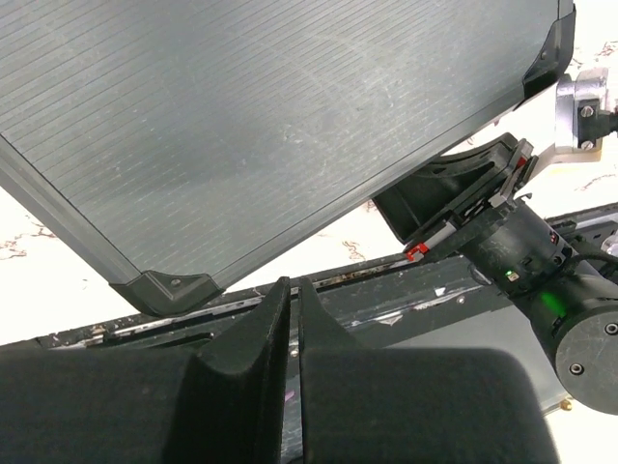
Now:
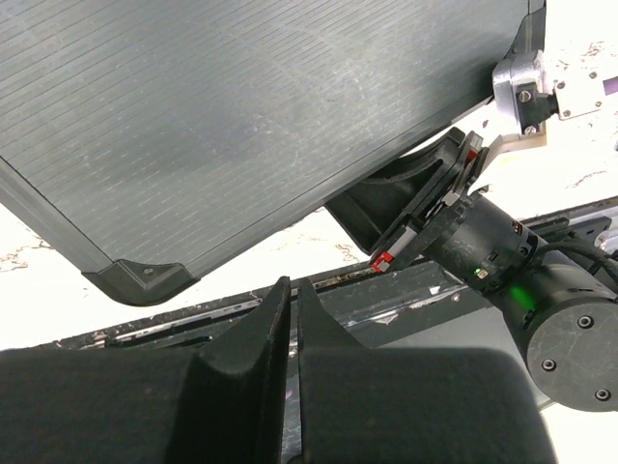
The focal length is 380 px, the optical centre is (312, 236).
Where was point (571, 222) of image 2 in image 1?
[578, 226]
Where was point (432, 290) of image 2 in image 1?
[437, 291]
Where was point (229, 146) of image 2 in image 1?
[255, 154]
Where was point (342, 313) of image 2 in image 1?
[346, 313]
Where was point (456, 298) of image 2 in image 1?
[461, 300]
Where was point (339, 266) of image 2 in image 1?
[345, 264]
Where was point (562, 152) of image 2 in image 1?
hidden
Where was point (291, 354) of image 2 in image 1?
[293, 353]
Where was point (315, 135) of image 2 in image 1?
[341, 143]
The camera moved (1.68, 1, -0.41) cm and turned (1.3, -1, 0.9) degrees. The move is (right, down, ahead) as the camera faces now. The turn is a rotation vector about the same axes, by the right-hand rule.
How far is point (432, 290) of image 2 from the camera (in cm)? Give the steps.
Match in image 1: (437, 291)
Lens distortion: small
Without the rotation = (437, 291) rotated by (-1.3, 1, -0.9) degrees = (446, 298)
Shift in x = 446 - 432 = 14 px
Pixels from centre = 446 - 312 = 134 px
Depth = (focal length * move right - pixels from centre * move ahead) / shift = (380 * 1.68 - 134 * (-0.41)) / 14 = (638.4 - (-54.94)) / 14 = 693.34 / 14 = 49.5 cm
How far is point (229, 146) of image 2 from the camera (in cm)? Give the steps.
Match in image 1: (255, 154)
Lens distortion: small
Without the rotation = (255, 154) rotated by (-1.3, 1, -0.9) degrees = (261, 164)
Shift in x = 261 - 229 = 32 px
Pixels from centre = 261 - 312 = -51 px
Depth = (focal length * move right - pixels from centre * move ahead) / shift = (380 * 1.68 - (-51) * (-0.41)) / 32 = (638.4 - 20.91) / 32 = 617.49 / 32 = 19.3 cm
